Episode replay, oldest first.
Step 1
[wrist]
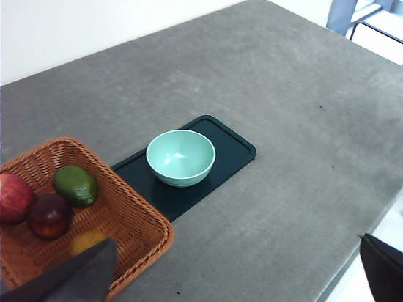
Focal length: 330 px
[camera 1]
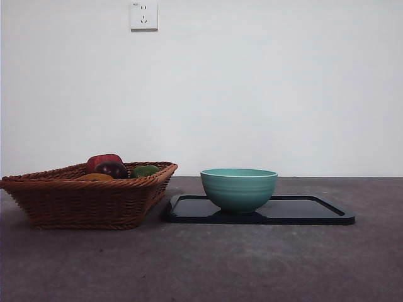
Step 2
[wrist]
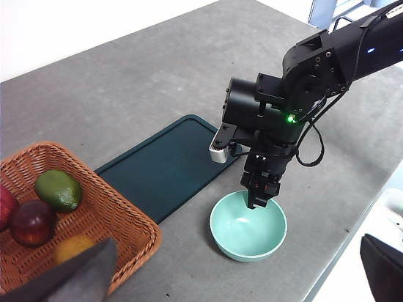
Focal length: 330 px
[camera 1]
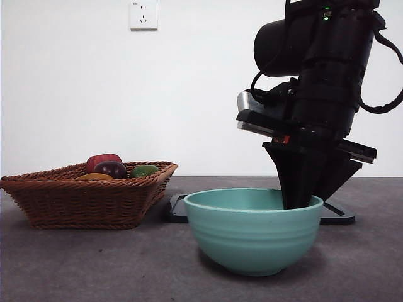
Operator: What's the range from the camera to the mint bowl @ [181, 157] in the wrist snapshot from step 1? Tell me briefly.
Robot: I'd estimate 65.3cm.
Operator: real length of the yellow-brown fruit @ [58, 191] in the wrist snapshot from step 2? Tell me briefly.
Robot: Looks like 7.4cm.
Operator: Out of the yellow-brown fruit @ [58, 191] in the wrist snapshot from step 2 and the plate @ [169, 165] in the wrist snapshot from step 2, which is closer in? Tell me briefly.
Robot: The yellow-brown fruit is nearer the lens.
